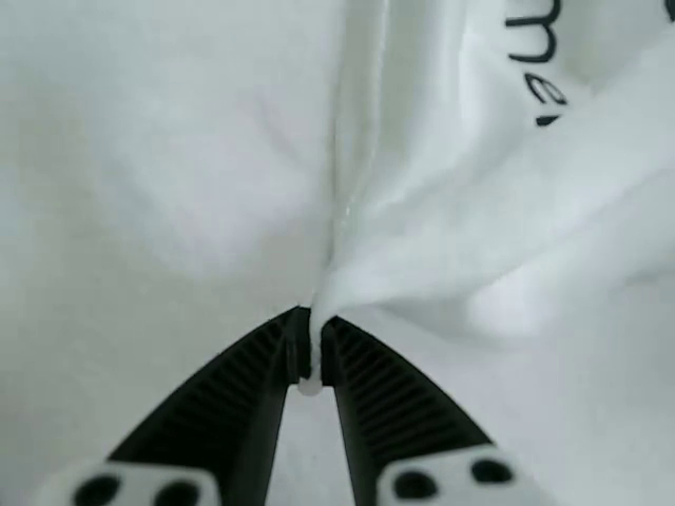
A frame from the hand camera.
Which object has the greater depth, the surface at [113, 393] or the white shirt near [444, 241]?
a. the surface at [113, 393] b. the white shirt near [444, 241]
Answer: a
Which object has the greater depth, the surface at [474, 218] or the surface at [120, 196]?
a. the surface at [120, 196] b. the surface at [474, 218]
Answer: a
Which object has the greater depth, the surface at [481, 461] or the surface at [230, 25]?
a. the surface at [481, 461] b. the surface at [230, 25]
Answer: b
